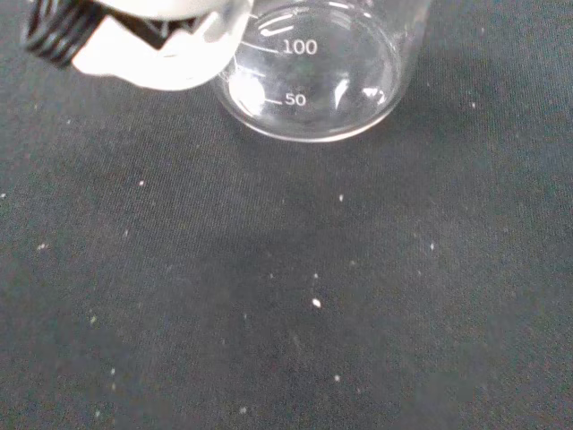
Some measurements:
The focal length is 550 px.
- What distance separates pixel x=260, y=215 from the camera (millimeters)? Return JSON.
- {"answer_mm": 158}
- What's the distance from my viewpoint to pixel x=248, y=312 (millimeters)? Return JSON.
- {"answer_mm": 144}
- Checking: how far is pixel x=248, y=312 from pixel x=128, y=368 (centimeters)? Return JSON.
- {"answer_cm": 3.3}
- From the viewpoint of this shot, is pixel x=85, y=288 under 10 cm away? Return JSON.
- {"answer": false}
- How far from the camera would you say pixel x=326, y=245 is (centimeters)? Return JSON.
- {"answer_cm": 15.3}
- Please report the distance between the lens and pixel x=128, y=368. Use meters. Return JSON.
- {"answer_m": 0.138}
